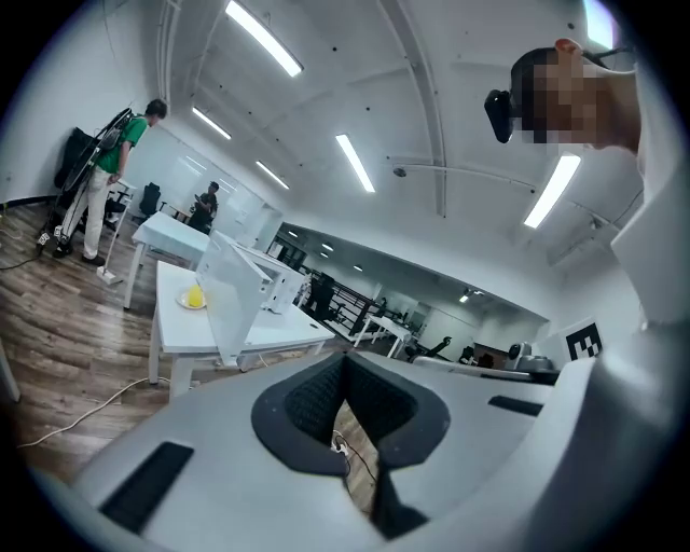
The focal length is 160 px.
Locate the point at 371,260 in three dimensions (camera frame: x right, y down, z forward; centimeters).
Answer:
(90.2, -40.8, 539.0)

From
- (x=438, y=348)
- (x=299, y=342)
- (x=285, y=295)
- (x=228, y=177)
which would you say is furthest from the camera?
(x=228, y=177)

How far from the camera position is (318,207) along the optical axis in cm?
508.3

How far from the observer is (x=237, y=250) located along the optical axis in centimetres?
48.0

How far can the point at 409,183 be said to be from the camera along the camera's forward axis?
3.081 m

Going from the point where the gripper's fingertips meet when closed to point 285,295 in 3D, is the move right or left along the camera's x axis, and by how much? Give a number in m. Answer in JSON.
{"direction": "left", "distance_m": 0.321}

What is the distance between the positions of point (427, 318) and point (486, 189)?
411.5 centimetres

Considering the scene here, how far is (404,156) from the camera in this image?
8.254 feet

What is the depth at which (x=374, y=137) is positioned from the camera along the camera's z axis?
8.019 ft

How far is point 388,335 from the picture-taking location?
5461 millimetres

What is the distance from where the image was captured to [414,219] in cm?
350.8

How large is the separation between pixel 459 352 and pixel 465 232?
376.4 centimetres

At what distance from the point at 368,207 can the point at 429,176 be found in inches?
72.45

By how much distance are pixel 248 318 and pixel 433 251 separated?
3.628m

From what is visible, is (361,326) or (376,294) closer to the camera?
(361,326)

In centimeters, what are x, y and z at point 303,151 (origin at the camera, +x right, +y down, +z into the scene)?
(-112.4, -332.9, 379.8)

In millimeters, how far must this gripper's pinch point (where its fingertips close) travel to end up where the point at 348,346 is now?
3459

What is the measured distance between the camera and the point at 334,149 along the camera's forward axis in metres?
3.242

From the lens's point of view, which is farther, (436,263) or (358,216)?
(358,216)

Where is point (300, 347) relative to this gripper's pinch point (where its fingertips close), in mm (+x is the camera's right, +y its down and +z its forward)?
(-232, 328, 656)

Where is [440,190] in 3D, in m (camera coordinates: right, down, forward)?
(1.765, -1.516, 2.558)

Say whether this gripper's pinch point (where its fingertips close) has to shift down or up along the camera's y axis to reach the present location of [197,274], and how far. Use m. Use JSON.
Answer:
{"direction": "up", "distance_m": 0.044}

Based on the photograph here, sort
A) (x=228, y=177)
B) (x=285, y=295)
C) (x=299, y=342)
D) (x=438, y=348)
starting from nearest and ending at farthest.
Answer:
1. (x=299, y=342)
2. (x=285, y=295)
3. (x=438, y=348)
4. (x=228, y=177)

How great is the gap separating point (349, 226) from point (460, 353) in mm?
5185

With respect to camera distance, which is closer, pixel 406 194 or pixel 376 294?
pixel 406 194

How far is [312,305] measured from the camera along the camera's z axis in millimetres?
2796

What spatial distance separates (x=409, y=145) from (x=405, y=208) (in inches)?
62.22
